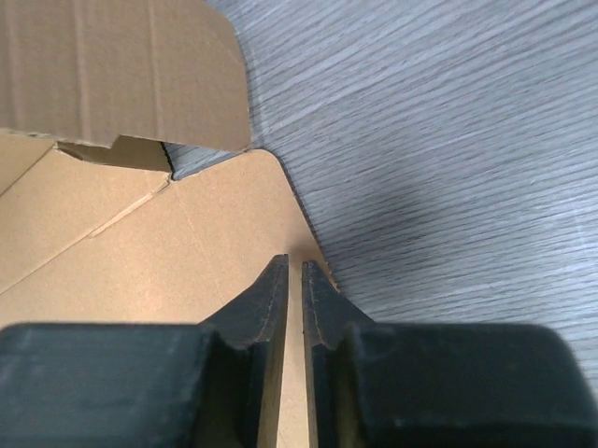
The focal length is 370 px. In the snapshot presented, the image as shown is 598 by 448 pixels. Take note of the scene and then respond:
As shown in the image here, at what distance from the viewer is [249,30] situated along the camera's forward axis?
0.509 feet

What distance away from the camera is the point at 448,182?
0.425ft

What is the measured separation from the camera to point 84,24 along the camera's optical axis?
3.55 inches

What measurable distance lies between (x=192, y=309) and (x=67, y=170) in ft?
0.369

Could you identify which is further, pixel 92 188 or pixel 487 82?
pixel 92 188

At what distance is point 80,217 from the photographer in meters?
0.213

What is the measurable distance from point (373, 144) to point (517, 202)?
53mm

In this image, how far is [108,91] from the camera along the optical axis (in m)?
0.096

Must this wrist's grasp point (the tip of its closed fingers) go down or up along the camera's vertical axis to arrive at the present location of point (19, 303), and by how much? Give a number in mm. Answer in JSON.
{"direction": "down", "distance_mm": 37}

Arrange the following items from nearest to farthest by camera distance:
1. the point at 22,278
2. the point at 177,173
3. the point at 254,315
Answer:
the point at 254,315 < the point at 177,173 < the point at 22,278

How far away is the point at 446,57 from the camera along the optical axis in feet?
0.411

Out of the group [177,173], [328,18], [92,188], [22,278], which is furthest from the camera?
[22,278]

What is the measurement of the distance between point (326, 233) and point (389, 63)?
0.225 feet

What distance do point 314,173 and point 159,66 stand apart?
0.068 metres

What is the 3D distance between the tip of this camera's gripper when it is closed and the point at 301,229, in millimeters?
17

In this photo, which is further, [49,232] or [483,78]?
[49,232]

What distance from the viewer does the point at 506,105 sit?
12.0 cm

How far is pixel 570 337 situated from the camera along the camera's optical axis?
0.390ft

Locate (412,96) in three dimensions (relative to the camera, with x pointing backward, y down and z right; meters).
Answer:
(-0.131, -0.046, 0.040)

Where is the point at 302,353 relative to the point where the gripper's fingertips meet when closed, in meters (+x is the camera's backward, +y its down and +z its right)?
(-0.012, 0.039, 0.004)

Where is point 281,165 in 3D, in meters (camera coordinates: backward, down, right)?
(-0.156, -0.025, -0.008)

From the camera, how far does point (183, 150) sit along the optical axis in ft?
0.582

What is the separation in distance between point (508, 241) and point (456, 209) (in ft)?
0.065

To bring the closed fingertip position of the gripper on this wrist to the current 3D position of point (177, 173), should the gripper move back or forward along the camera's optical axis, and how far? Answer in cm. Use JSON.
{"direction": "forward", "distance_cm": 3.1}

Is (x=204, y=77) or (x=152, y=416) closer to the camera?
(x=152, y=416)

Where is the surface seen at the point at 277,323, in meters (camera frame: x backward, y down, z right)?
(-0.086, 0.024, -0.006)

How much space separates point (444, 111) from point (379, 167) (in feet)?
0.097
